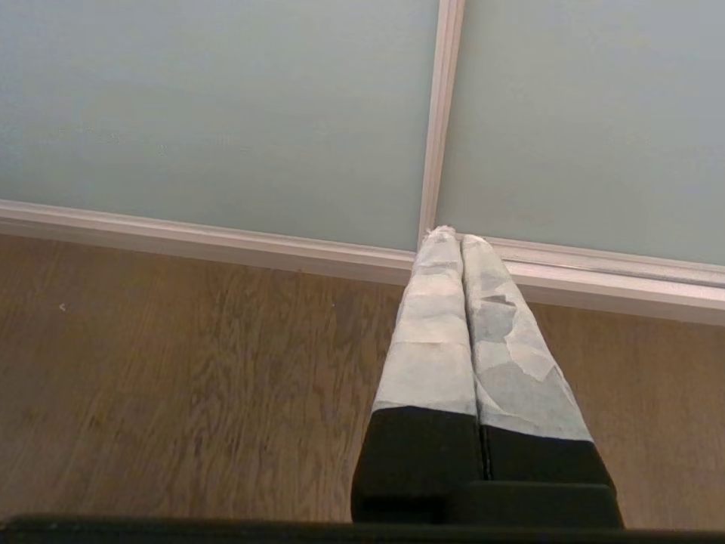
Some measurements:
The front-to-back separation from the spot at pixel (293, 471) back to the spot at pixel (103, 308) is 13.3 centimeters.
The Euclidean distance from the spot at pixel (691, 378) to the spot at pixel (310, 440) measures 54.4 centimeters.
The range from the camera to the spot at pixel (580, 327) is 69.1 centimeters.
The spot at pixel (310, 440) lies at roughly 64.8 centimeters from the camera.
The distance between the lens and the spot at pixel (163, 406) is 68.5 centimeters.
